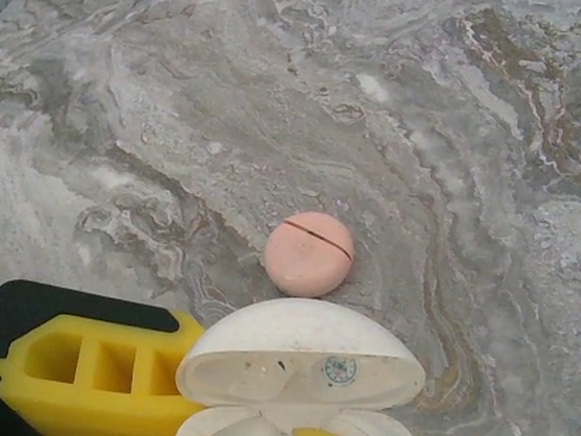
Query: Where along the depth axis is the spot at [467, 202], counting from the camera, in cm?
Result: Close to 31.5 cm.
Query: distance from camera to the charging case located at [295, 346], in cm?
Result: 9.9 cm, roughly.
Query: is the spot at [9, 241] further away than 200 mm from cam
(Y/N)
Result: Y.
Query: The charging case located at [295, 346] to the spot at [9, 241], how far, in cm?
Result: Just about 35.7 cm.
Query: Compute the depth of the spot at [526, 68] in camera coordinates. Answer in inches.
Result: Approximately 14.0 in.
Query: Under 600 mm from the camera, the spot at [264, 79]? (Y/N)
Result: Y.
